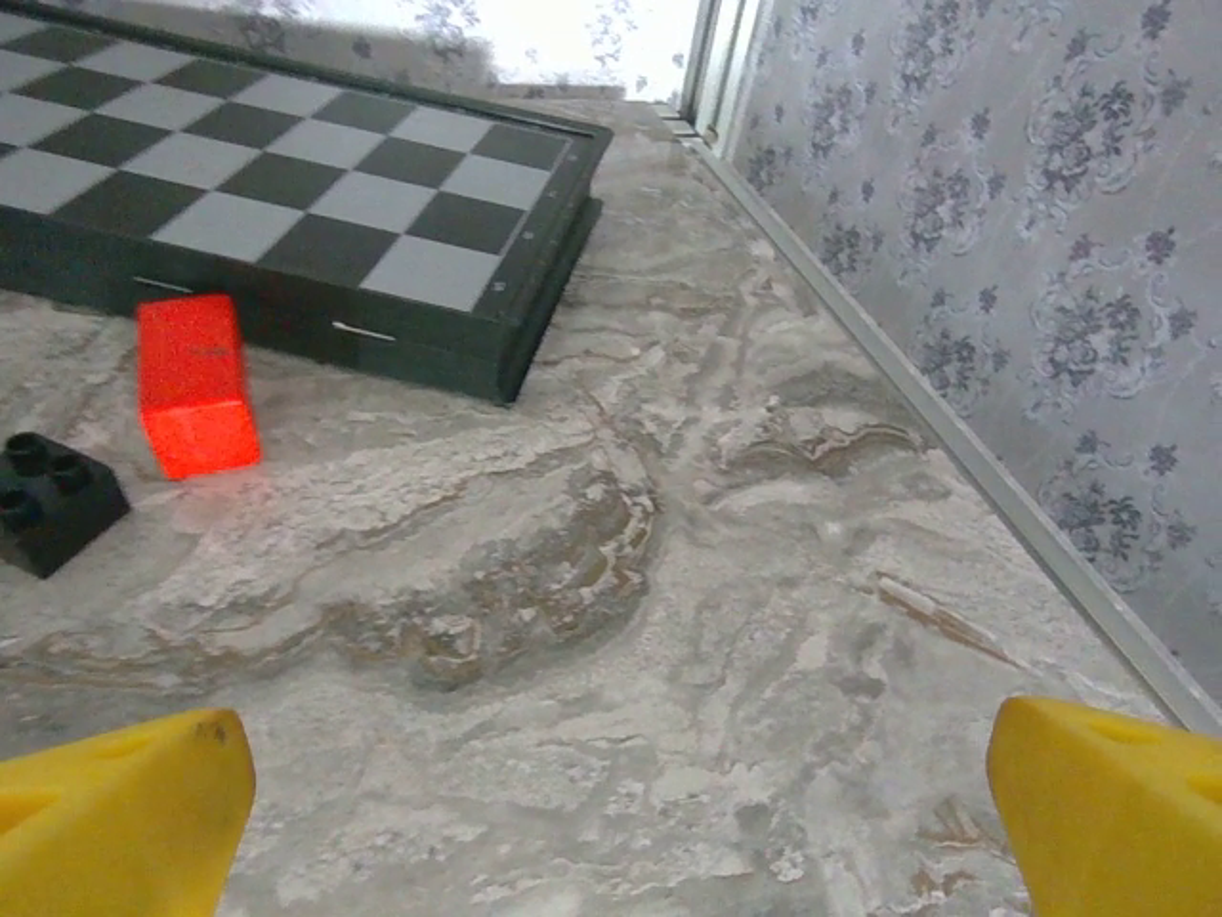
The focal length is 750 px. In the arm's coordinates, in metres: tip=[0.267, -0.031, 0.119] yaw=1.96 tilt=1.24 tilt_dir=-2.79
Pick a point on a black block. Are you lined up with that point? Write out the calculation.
Black block: pixel (62, 497)
Where the gripper would land, going straight down: below the picture
Error right in the picture ≈ -0.150 m
Error up in the picture ≈ 0.104 m
Picture right, in the arm's axes = (cos(yaw), sin(yaw)) = (cos(1.96), sin(1.96)) = (-0.379, 0.925)
Picture up, in the arm's axes = (-sin(yaw), cos(yaw)) = (-0.925, -0.379)
Move = error right * picture right + error up * picture up = -0.150 * (-0.379, 0.925) + 0.104 * (-0.925, -0.379) = (-0.039, -0.178) m
Target = tip + move = (0.267, -0.031) + (-0.039, -0.178) = (0.228, -0.209) m
Distance to move = sqrt((-0.039)^2 + (-0.178)^2) = 0.182 m
Lined up (within 0.02 m)? 0.182 >= 0.02, so no
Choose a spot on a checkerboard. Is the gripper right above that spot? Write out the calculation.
Checkerboard: pixel (235, 167)
Where the gripper would land, going straight down: below the picture
Error right in the picture ≈ -0.152 m
Error up in the picture ≈ 0.267 m
Picture right, in the arm's axes = (cos(yaw), sin(yaw)) = (cos(1.96), sin(1.96)) = (-0.379, 0.925)
Picture up, in the arm's axes = (-sin(yaw), cos(yaw)) = (-0.925, -0.379)
Move = error right * picture right + error up * picture up = -0.152 * (-0.379, 0.925) + 0.267 * (-0.925, -0.379) = (-0.189, -0.242) m
Target = tip + move = (0.267, -0.031) + (-0.189, -0.242) = (0.078, -0.273) m
Distance to move = sqrt((-0.189)^2 + (-0.242)^2) = 0.307 m
Lined up (within 0.02 m)? 0.307 >= 0.02, so no
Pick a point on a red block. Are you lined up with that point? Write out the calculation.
Red block: pixel (197, 419)
Where the gripper would land, going straight down: below the picture
Error right in the picture ≈ -0.122 m
Error up in the picture ≈ 0.133 m
Picture right, in the arm's axes = (cos(yaw), sin(yaw)) = (cos(1.96), sin(1.96)) = (-0.379, 0.925)
Picture up, in the arm's axes = (-sin(yaw), cos(yaw)) = (-0.925, -0.379)
Move = error right * picture right + error up * picture up = -0.122 * (-0.379, 0.925) + 0.133 * (-0.925, -0.379) = (-0.077, -0.163) m
Target = tip + move = (0.267, -0.031) + (-0.077, -0.163) = (0.190, -0.194) m
Distance to move = sqrt((-0.077)^2 + (-0.163)^2) = 0.180 m
Lined up (within 0.02 m)? 0.180 >= 0.02, so no
